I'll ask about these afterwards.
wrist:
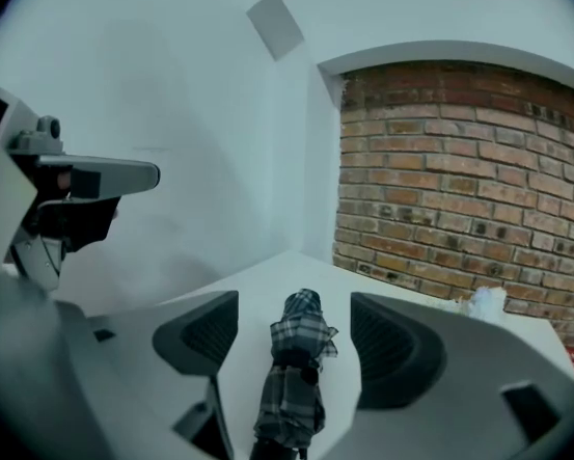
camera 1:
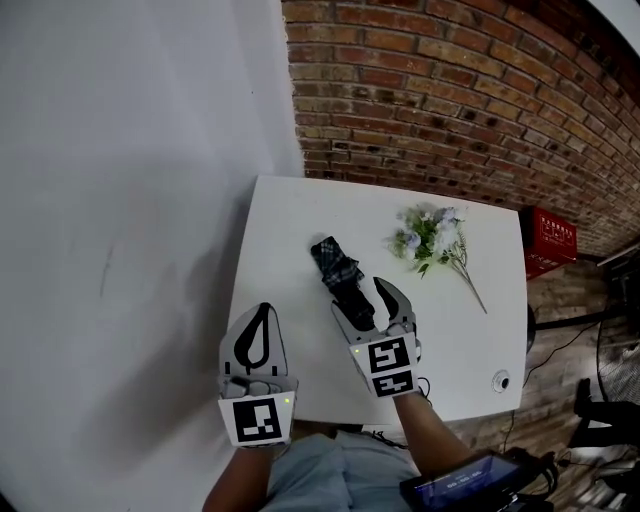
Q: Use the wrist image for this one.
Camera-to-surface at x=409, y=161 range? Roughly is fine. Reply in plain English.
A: The distance between the lens and the surface at x=409, y=161 is 40 cm.
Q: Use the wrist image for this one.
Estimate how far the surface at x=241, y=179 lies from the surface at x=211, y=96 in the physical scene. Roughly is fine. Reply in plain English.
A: Measured point to point, the surface at x=211, y=96 and the surface at x=241, y=179 are 26 cm apart.
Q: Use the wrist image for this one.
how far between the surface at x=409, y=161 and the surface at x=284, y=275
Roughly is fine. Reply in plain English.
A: Going straight from the surface at x=409, y=161 to the surface at x=284, y=275 covers 52 cm.
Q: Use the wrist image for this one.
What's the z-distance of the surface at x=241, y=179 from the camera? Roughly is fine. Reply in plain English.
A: The surface at x=241, y=179 has a depth from the camera of 46 cm.
